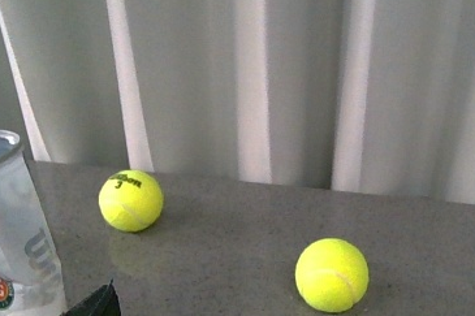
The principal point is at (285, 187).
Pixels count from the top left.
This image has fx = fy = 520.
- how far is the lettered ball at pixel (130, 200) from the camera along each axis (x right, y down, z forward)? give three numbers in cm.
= (-16.5, 1.5, 55.3)
